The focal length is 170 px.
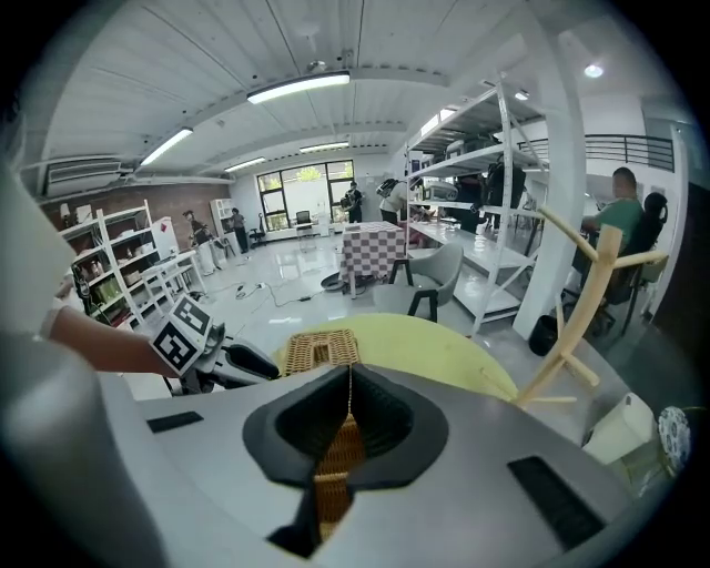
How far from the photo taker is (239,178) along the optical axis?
437.0 centimetres

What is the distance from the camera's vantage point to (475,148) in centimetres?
104.7

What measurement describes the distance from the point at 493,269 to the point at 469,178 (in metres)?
1.781

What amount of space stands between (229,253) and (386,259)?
5.212 metres

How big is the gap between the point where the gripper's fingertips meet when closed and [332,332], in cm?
23.8

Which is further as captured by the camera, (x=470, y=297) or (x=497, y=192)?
(x=470, y=297)

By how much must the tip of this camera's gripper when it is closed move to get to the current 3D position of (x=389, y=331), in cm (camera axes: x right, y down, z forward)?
(11.3, 9.3, 35.8)

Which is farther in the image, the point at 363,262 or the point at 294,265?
the point at 294,265

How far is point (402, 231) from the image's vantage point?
159.3 cm

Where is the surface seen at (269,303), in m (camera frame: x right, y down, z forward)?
(-1.083, 0.298, 2.025)

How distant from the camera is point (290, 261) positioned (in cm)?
349.6

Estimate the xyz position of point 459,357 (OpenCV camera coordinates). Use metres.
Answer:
(0.260, 0.189, 0.348)

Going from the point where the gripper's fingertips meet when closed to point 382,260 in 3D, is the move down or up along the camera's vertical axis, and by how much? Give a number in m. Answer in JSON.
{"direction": "up", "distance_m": 0.264}

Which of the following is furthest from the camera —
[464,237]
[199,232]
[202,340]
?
[199,232]

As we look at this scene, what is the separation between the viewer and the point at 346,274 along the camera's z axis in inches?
70.41

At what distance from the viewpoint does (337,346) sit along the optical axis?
0.302 meters

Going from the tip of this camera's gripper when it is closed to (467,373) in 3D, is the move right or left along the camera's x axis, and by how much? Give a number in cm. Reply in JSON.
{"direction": "right", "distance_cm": 26.5}

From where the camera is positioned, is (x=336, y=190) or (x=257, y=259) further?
(x=336, y=190)

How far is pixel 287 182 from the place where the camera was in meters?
4.584

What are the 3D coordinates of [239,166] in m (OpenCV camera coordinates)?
(-2.923, -2.912, 3.331)

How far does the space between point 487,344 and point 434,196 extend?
66.12 inches

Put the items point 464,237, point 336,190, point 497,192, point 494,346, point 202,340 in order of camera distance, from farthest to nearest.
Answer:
point 336,190
point 464,237
point 494,346
point 497,192
point 202,340

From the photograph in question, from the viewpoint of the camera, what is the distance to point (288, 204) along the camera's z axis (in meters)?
4.836

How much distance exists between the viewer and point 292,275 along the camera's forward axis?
9.098ft

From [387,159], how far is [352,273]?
15.303 ft

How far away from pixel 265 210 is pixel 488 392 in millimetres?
6104

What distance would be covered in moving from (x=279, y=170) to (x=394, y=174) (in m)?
3.590
